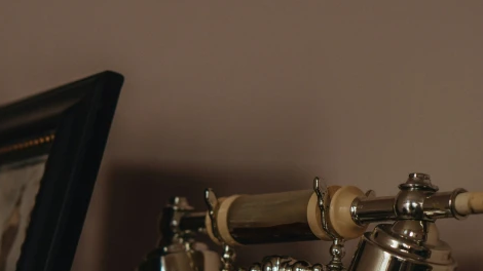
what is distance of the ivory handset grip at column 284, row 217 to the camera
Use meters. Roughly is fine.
about 0.95 m
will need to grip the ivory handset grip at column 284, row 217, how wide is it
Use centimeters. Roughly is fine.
about 3 cm
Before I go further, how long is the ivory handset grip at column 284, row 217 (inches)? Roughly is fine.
about 4 in
